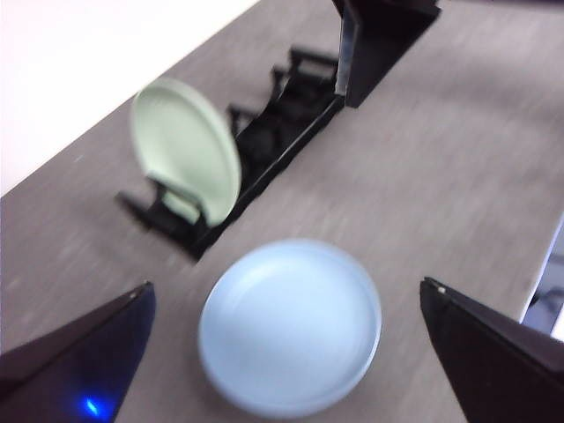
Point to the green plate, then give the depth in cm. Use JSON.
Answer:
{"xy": [187, 145], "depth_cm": 53.9}

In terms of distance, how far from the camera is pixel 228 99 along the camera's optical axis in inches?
29.94

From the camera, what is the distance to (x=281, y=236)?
538 mm

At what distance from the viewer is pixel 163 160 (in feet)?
1.851

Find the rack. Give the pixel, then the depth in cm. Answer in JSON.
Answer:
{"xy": [291, 132], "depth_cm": 64.8}

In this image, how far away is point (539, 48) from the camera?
2.251 ft

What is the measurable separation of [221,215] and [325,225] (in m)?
0.139

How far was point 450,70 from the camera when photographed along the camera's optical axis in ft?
2.267

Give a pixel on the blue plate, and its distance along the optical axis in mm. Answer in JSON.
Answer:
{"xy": [291, 338], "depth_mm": 444}

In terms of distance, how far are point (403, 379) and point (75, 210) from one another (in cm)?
54.2

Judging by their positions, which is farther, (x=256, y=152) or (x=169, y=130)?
(x=256, y=152)

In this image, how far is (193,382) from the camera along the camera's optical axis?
0.442m

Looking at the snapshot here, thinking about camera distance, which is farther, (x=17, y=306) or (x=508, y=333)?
(x=17, y=306)

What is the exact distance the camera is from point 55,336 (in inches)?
3.66

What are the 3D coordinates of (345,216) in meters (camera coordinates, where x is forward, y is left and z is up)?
(0.537, -0.077, -0.006)

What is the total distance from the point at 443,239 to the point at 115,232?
1.512ft

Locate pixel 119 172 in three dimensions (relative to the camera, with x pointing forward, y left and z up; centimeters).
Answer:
(68.2, 28.7, 6.8)

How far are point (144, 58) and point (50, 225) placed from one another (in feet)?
1.287

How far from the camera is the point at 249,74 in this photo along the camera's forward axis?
0.801m

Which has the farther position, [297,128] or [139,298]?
[297,128]
